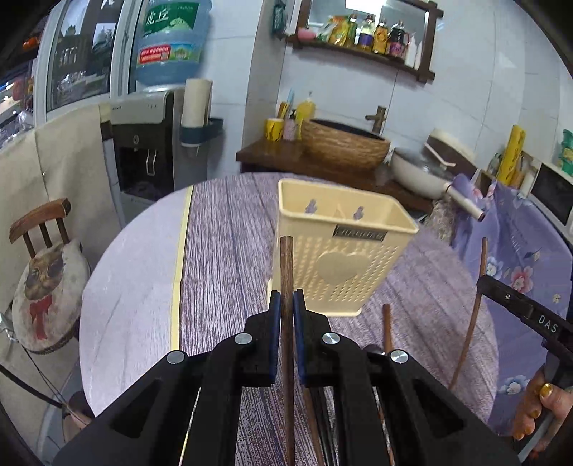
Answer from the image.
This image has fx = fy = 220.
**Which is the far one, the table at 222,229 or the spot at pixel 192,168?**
spot at pixel 192,168

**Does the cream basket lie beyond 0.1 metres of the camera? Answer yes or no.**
yes

